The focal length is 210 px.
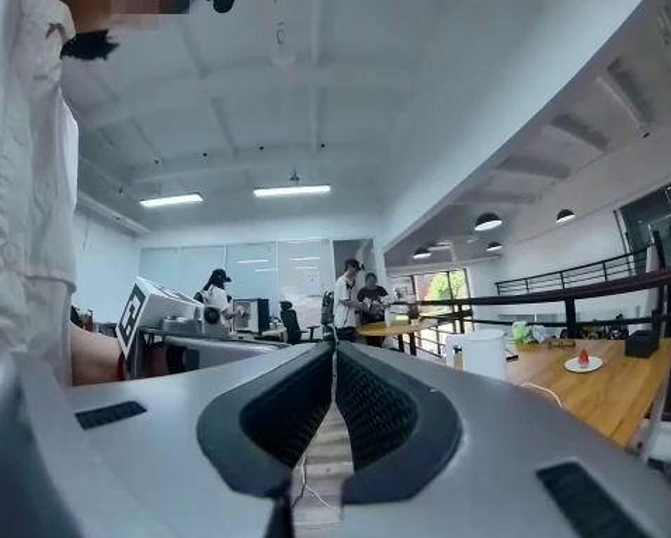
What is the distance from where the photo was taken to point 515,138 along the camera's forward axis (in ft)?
3.83

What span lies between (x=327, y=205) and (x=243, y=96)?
2674 millimetres

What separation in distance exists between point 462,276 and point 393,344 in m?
4.60

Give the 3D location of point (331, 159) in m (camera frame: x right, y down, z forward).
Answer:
(-0.058, -1.928, 3.438)

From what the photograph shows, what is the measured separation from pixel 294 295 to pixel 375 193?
284.6cm

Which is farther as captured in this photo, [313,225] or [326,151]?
[313,225]

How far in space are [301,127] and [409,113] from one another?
1.71 metres

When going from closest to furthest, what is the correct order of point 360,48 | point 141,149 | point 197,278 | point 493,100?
point 493,100 → point 360,48 → point 141,149 → point 197,278

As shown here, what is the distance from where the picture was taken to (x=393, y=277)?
678.1cm

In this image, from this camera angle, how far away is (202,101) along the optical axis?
81.94 inches

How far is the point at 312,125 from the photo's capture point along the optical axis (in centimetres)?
282.0

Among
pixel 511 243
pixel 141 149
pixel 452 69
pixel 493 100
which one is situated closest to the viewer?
pixel 493 100

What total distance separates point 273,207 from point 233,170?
1134 millimetres

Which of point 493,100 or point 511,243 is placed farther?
point 511,243

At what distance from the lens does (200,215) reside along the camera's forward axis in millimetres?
4110

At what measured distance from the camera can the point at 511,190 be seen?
15.614ft

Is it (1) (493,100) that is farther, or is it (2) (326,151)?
(2) (326,151)

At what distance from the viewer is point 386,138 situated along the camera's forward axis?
3.25 meters

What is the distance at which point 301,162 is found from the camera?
3.48 metres

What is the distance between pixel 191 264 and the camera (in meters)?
4.00

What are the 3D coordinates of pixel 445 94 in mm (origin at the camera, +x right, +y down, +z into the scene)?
(1270, -1912, 1759)

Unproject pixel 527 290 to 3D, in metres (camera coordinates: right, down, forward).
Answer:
(6.781, 0.960, 6.153)

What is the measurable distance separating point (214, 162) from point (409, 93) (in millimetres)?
3448
